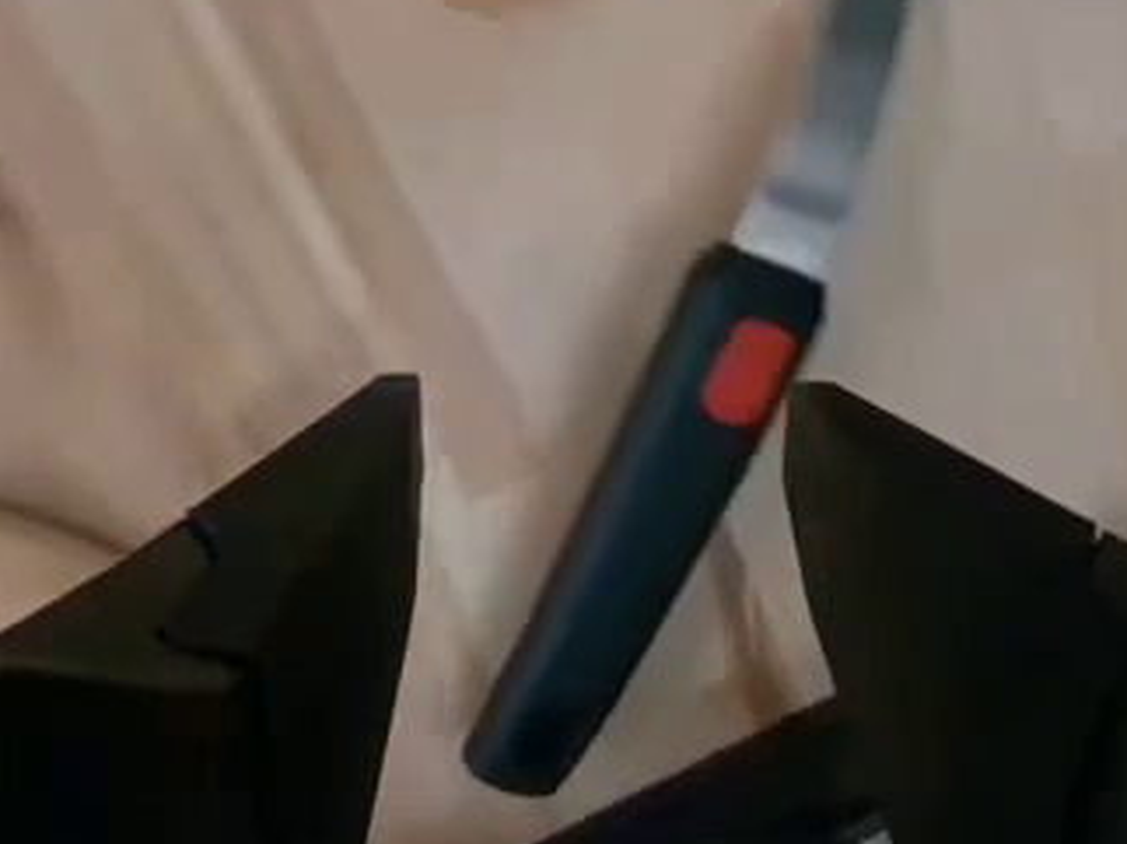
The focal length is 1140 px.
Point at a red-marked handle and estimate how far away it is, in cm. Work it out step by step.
Position in the image: (649, 523)
Edge pixels: (585, 499), (695, 553)
Size in the image = √((695 - 585)² + (553 - 499)²) = 123 px
Actual size ≈ 2.2 cm
Depth = focal length · actual size / size in the image = 1140 · 2.2 / 123 = 20.4 cm
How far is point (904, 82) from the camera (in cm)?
20.8
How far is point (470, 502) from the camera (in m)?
0.22
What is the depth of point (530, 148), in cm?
19.9
